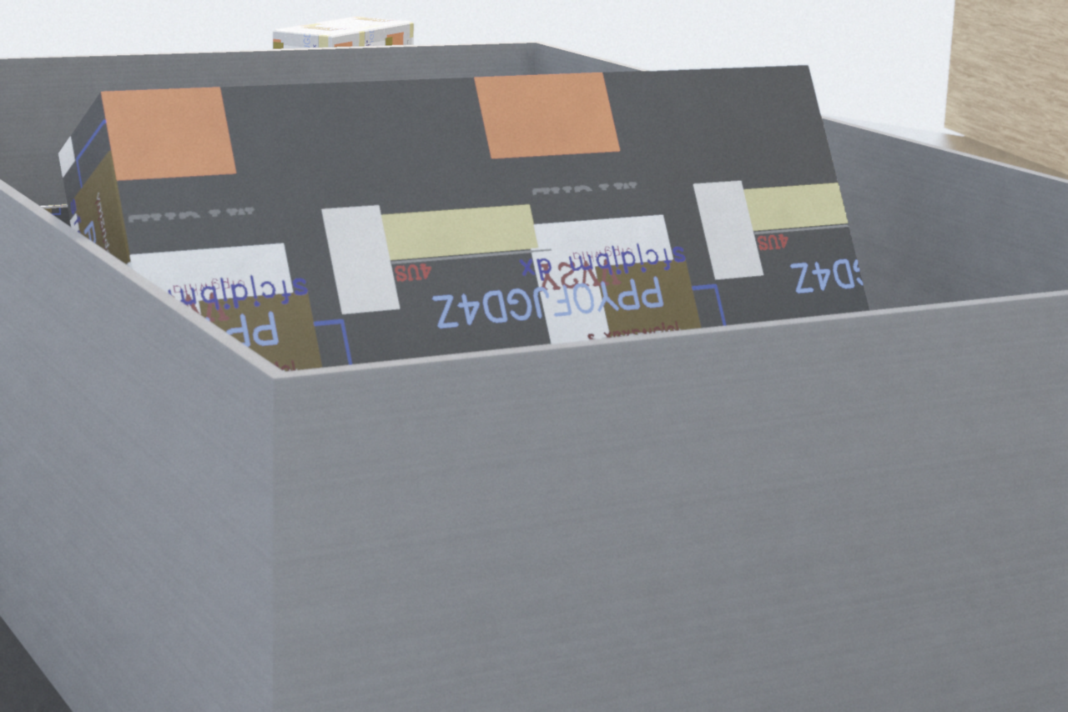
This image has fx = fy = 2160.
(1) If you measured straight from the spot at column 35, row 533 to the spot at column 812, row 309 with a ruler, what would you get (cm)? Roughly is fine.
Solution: 32 centimetres
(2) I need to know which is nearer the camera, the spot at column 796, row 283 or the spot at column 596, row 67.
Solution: the spot at column 796, row 283
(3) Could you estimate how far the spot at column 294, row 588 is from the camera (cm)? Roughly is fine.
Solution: 56 centimetres
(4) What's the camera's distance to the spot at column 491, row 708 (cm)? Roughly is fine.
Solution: 60 centimetres
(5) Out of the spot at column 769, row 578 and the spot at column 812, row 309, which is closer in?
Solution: the spot at column 769, row 578
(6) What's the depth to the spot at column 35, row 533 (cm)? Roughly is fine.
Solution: 77 centimetres
